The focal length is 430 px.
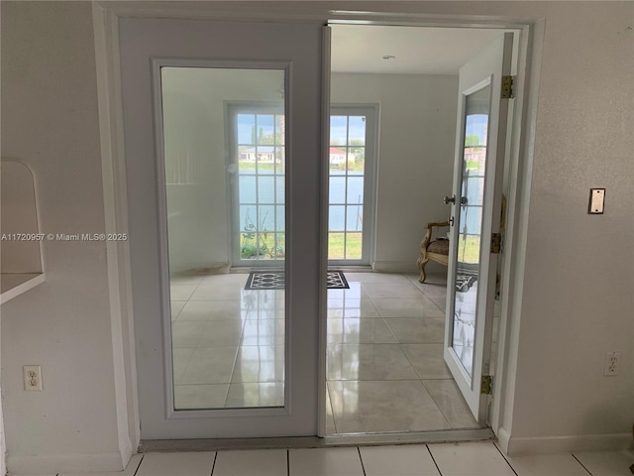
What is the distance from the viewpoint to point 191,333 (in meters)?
2.07

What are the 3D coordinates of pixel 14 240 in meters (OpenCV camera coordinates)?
(-1.20, 0.01, 1.72)

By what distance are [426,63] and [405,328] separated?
2.70 m

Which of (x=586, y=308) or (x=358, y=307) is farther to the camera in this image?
(x=358, y=307)

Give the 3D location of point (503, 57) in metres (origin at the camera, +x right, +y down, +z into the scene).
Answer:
(0.83, -0.81, 1.93)

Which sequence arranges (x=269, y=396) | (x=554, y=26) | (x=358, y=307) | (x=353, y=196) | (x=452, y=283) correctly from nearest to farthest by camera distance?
(x=554, y=26) → (x=269, y=396) → (x=452, y=283) → (x=358, y=307) → (x=353, y=196)

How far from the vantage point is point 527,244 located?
6.21 feet

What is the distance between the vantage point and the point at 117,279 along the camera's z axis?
6.05 ft

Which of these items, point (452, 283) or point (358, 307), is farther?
point (358, 307)

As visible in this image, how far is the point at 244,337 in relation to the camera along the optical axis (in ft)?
6.93

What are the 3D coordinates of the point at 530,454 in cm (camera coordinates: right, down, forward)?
(101, 102, 204)

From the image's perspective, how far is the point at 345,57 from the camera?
4.17 m

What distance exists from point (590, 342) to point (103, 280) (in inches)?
85.2

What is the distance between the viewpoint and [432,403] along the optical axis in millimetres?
2461

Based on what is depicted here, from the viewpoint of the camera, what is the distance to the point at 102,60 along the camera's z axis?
168 cm

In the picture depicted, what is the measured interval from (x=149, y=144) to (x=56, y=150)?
34 centimetres

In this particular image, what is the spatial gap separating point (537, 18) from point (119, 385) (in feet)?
7.63

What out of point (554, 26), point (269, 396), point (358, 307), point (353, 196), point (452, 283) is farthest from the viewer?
point (353, 196)

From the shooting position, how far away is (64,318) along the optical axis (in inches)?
70.9

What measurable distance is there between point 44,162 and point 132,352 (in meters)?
0.89

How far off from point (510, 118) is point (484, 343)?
109 centimetres

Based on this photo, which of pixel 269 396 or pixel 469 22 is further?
pixel 269 396

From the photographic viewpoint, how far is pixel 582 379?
2018 mm
